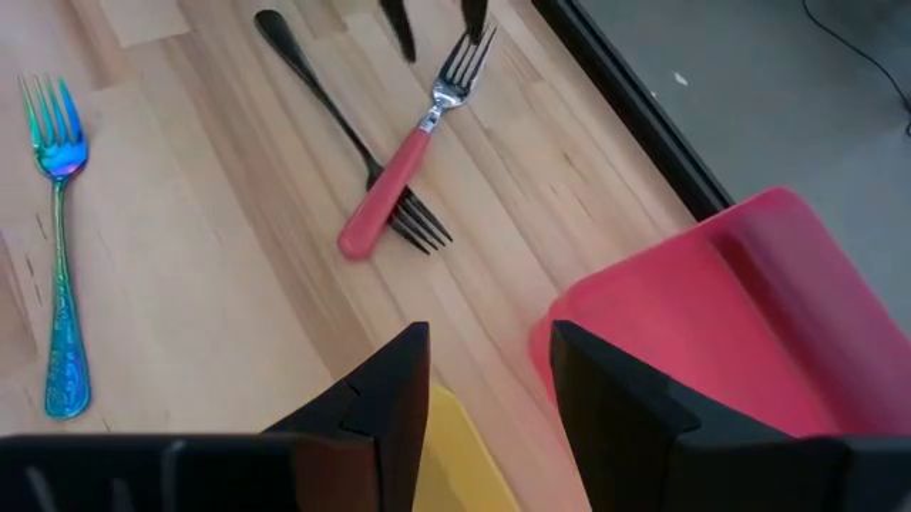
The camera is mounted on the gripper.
Which thirds line would the iridescent fork at pixel x=59, y=140 have to cross the centre of the frame to reach: right or left?
=> Right
Which of the dark metal fork at pixel x=413, y=221 or the iridescent fork at pixel x=59, y=140 would a right-to-left scan of the image pass over first?
=> The dark metal fork
